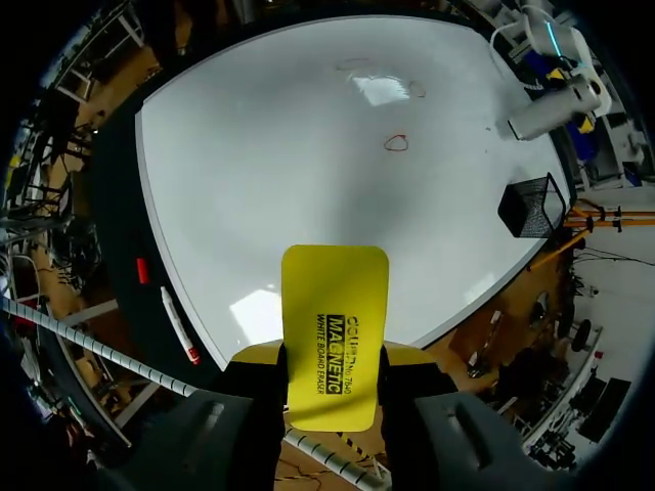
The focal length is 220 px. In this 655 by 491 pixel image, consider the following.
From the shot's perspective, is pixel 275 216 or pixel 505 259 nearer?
pixel 275 216

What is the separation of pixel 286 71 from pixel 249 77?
2.25 inches

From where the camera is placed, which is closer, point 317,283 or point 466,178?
point 317,283

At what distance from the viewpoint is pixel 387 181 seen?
0.836 ft

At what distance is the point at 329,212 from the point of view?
251mm

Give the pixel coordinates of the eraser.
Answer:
(336, 338)

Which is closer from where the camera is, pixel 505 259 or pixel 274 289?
pixel 274 289

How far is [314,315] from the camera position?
88mm

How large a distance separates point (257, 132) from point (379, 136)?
0.159 metres

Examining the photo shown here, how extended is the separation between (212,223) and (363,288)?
228mm

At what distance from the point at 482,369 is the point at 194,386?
1.529 meters

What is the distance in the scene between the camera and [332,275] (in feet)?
0.289

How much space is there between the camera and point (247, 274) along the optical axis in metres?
0.246

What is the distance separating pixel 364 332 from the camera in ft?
0.285

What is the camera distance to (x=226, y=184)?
23.8 cm

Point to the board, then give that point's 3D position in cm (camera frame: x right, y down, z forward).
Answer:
[306,183], at (-3.1, -7.9, 24.7)

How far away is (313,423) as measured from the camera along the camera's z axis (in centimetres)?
8.4

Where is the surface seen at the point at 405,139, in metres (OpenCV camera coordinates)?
(0.099, -0.151, 0.254)

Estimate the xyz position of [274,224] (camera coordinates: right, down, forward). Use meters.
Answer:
(-0.068, -0.030, 0.246)
